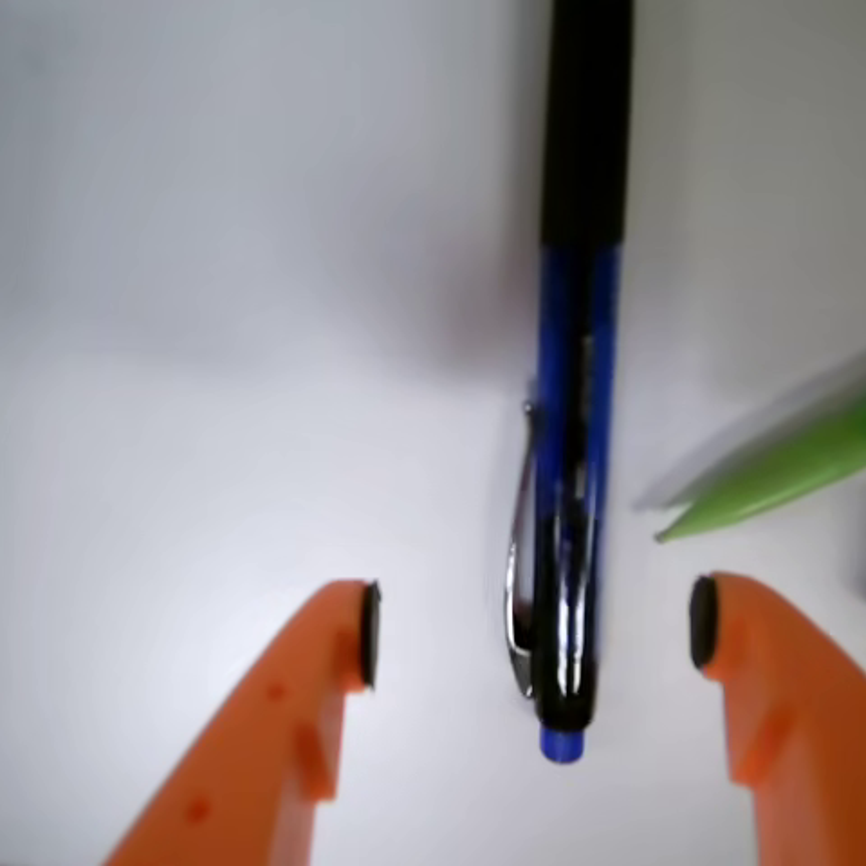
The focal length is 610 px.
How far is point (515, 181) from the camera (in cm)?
8.0
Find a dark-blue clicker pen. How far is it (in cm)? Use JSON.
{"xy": [572, 524], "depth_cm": 8.8}
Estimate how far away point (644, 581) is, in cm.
9.7
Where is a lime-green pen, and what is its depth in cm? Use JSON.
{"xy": [859, 442], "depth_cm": 8.4}
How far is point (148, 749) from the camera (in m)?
0.106
